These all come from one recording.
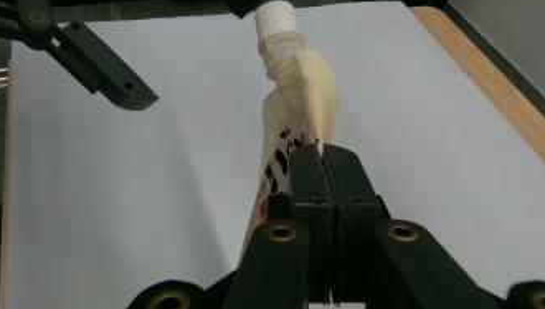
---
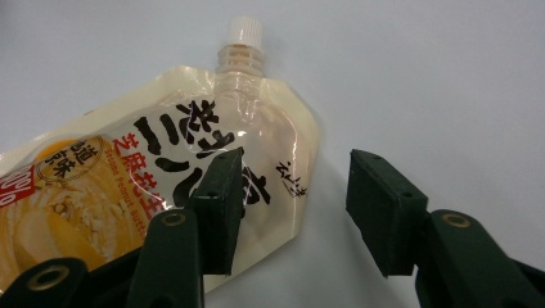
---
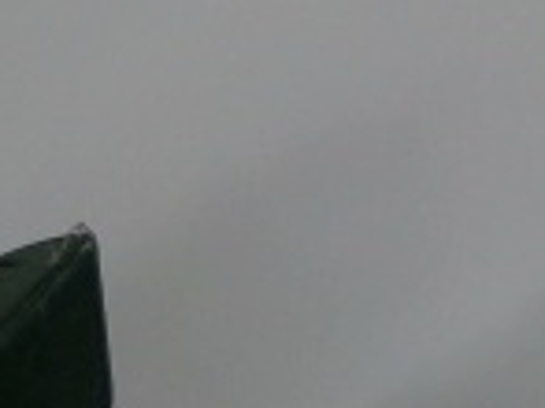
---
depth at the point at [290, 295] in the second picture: 102 mm
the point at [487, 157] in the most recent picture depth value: 173 mm
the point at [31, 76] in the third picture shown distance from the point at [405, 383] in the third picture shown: 130 mm
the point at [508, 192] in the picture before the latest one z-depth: 116 mm
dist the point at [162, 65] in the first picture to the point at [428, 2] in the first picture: 1229 mm
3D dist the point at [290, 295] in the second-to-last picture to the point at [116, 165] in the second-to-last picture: 82 mm
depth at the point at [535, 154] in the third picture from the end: 378 mm
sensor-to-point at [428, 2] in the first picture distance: 1289 mm
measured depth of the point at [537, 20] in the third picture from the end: 1245 mm
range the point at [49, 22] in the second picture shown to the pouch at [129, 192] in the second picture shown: 126 mm
